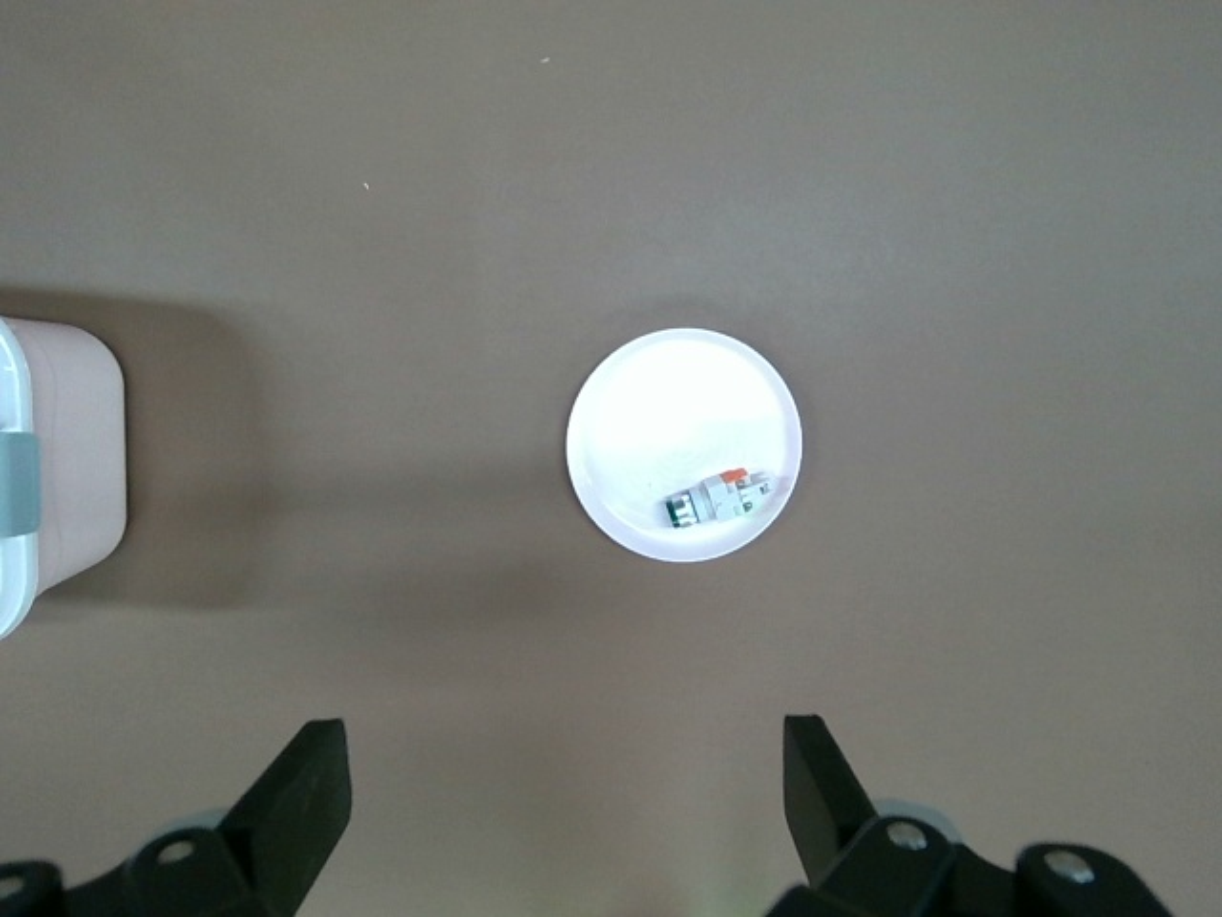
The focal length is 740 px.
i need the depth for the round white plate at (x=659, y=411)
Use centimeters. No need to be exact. About 59 cm.
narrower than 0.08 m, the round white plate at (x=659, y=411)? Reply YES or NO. NO.
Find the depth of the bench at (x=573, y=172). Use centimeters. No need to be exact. About 57 cm.
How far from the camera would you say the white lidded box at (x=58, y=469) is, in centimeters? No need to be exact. About 50 cm.
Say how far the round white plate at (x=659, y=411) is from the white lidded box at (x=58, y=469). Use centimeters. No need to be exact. About 43 cm.
